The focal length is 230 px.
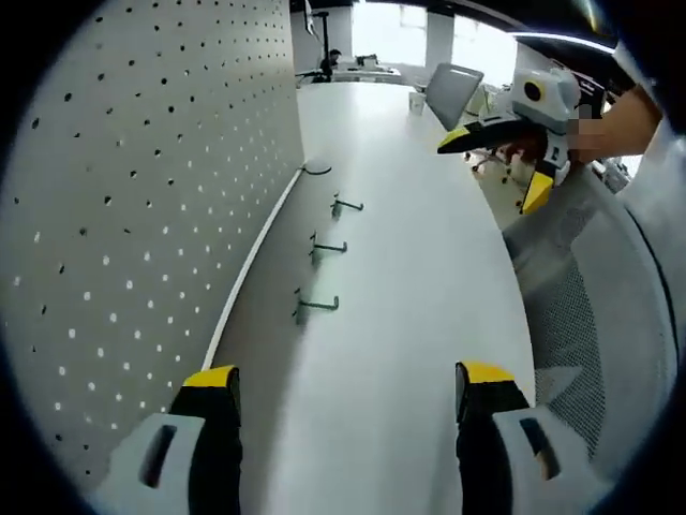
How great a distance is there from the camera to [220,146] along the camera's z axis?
173 mm

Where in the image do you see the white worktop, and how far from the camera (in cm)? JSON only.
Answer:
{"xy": [429, 279], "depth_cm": 25.0}

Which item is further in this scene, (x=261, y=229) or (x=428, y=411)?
(x=261, y=229)

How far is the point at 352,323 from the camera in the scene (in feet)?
0.726

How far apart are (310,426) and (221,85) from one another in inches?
12.72

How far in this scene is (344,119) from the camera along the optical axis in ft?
2.050

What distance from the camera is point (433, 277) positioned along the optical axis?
0.826 feet

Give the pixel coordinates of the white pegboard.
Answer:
[139, 204]

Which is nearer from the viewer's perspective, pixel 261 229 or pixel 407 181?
pixel 261 229

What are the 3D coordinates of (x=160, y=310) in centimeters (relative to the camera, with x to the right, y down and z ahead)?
(-14.3, 3.7, 12.8)

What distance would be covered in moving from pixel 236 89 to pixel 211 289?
210 mm

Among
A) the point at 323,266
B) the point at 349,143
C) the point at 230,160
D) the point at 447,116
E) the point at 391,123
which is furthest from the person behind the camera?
the point at 447,116

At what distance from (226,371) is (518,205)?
224.1cm

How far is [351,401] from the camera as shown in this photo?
0.173 metres

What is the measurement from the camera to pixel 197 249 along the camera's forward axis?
172 millimetres

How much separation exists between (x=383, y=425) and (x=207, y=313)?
195 mm

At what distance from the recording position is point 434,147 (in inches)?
19.10

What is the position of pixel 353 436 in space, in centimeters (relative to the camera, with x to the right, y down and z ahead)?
(0.6, 14.9, 15.3)

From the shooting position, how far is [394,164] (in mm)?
418
